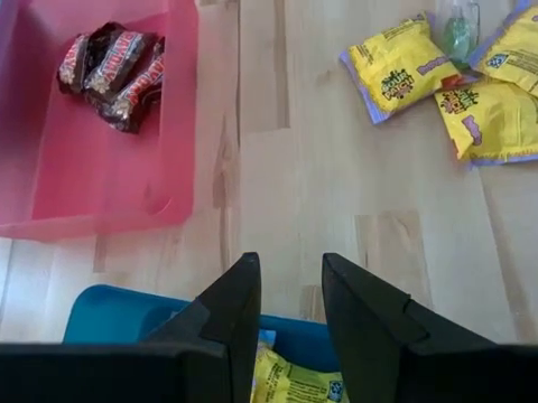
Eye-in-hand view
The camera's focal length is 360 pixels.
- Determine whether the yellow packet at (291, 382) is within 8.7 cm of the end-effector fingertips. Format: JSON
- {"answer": false}
